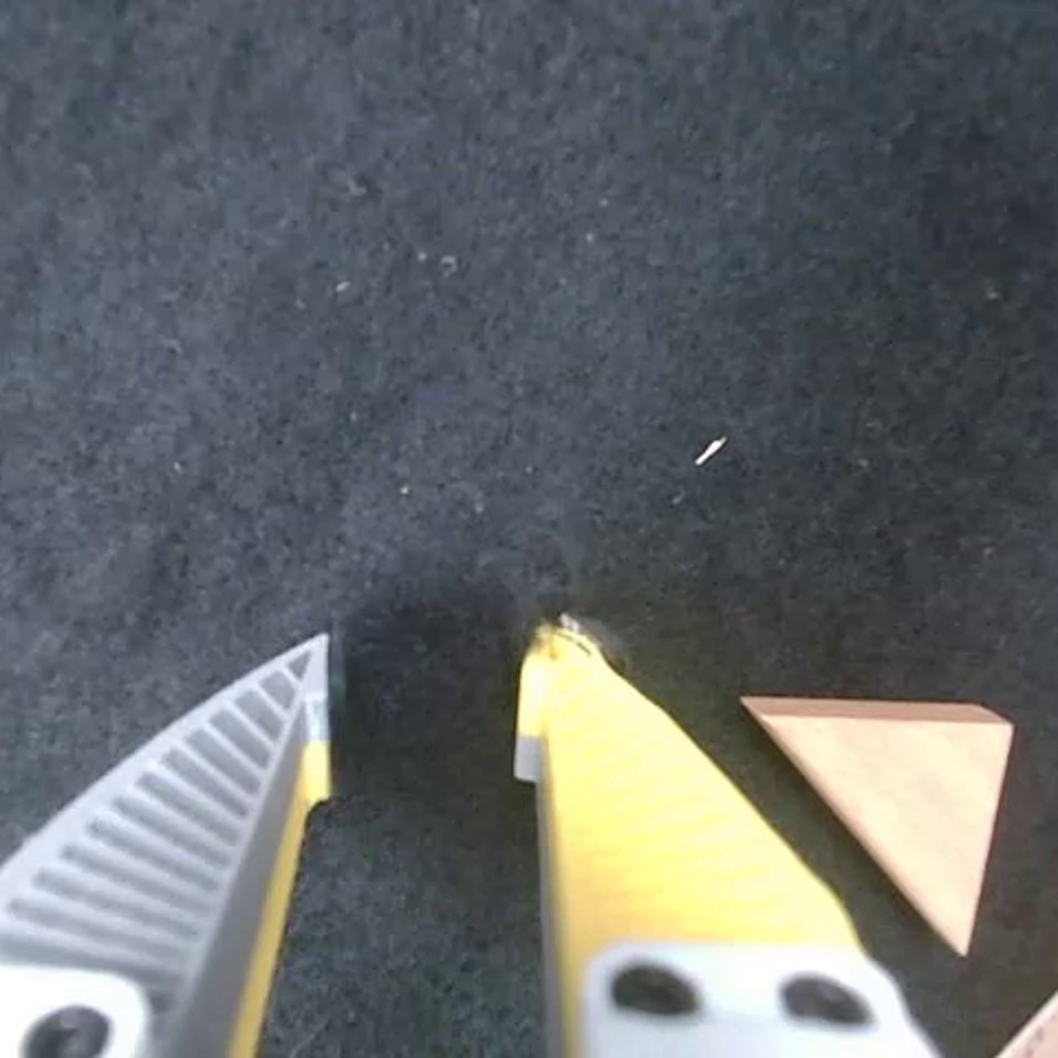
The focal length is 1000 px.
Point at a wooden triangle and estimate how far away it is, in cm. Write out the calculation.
Location: (893, 783)
Endpoints: (849, 829), (991, 710)
Size in pixels = sqrt((991 - 849)**2 + (829 - 710)**2) = 185 px
Real size ~ 2.4 cm
Depth = focal length * real size / size in pixels = 1000 * 2.4 / 185 = 13.0 cm
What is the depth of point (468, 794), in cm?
13.4
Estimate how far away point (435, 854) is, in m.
0.14
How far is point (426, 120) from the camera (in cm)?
11.6
